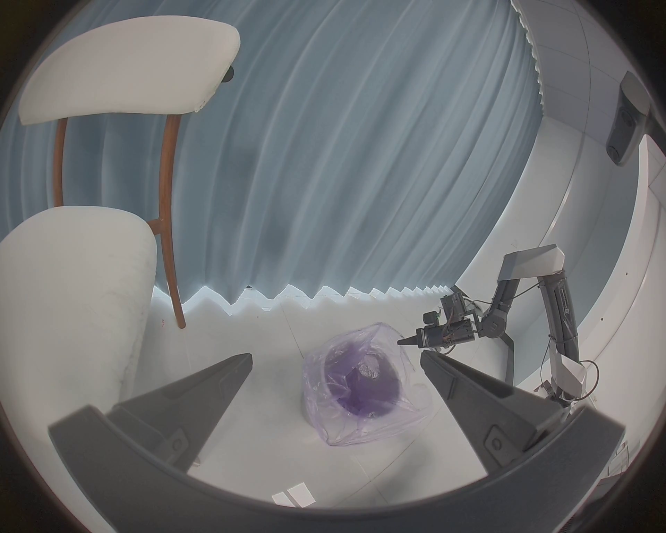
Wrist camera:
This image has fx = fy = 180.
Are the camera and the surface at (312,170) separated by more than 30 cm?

yes

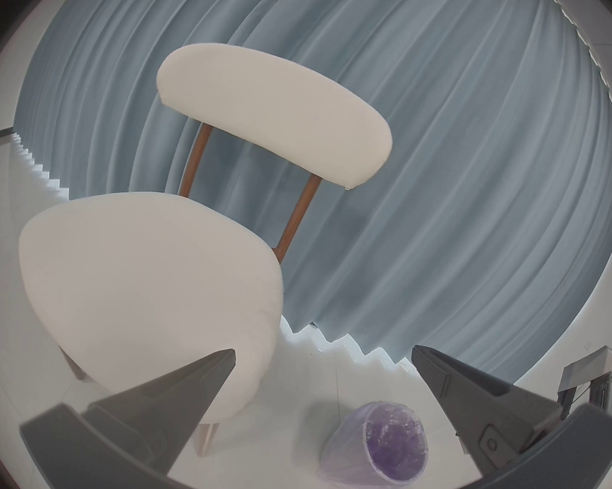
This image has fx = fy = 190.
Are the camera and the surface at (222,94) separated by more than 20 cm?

yes

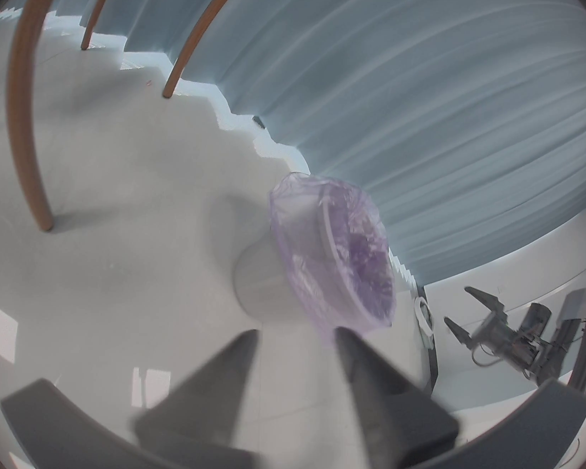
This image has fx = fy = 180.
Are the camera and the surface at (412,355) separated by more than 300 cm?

no

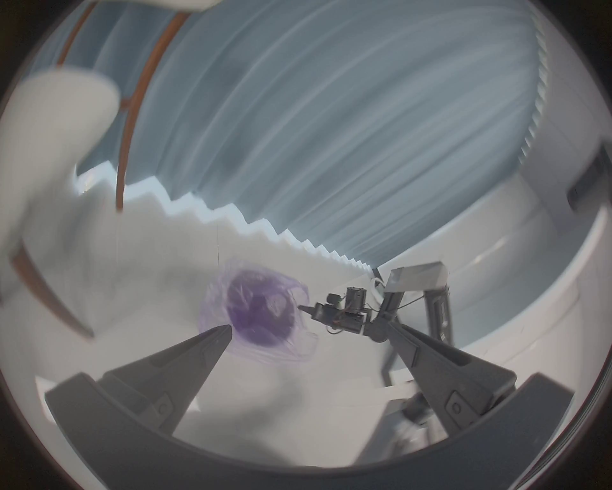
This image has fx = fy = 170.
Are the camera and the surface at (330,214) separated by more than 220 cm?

no

